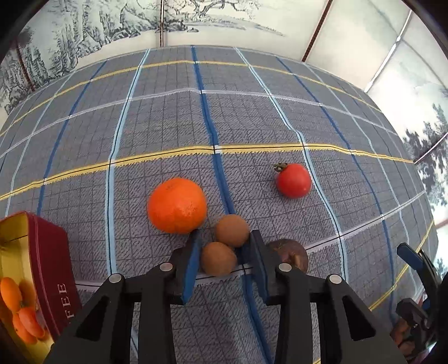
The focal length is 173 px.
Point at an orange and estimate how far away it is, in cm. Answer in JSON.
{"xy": [177, 205], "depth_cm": 10.3}
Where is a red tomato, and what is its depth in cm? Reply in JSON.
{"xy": [293, 181], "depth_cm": 13.6}
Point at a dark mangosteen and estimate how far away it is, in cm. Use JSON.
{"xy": [288, 252], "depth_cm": 10.7}
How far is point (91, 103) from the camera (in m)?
0.173
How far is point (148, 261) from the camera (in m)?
0.112
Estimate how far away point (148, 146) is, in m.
0.154
